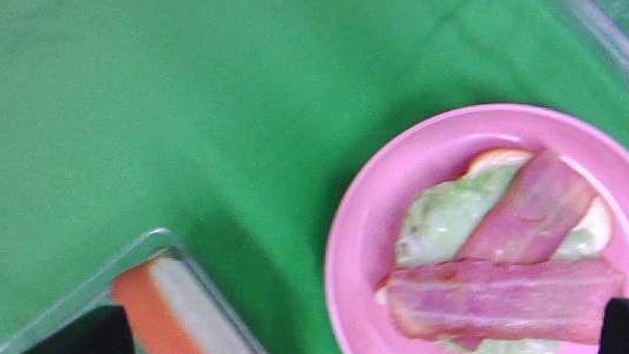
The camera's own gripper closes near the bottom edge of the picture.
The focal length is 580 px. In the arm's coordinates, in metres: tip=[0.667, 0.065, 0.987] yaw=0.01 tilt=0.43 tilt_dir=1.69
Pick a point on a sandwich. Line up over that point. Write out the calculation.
Sandwich: pixel (504, 275)
Going straight down, the gripper lands at: (376, 266)
Gap right in the image ≈ 0.074 m
Gap up in the image ≈ -0.002 m
Image right, in the arm's axes = (cos(yaw), sin(yaw)) = (cos(0.01), sin(0.01)) = (1.000, 0.010)
Image up, in the arm's axes = (-sin(yaw), cos(yaw)) = (-0.010, 1.000)
Move = gap right × image right + gap up × image up = 0.074 × (1.000, 0.010) + (-0.002) × (-0.010, 1.000) = (0.074, -0.001) m
Target = tip + move = (0.667, 0.065) + (0.074, -0.001) = (0.741, 0.064) m
Length of the move = √(0.074² + (-0.001)²) = 0.074 m
Already lined up (within 0.02 m)? 0.074 ≥ 0.02, so no
